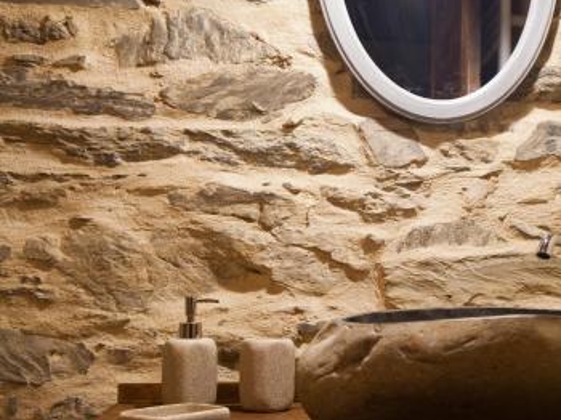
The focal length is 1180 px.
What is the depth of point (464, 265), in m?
1.824
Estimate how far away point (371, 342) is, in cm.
134.5
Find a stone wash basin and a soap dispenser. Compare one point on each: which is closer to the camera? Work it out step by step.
Stone wash basin: at (507, 382), depth ~ 129.3 cm
Soap dispenser: at (189, 361), depth ~ 164.2 cm
Depths: 129.3 < 164.2
Closer to the camera: stone wash basin
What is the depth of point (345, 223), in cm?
181.8
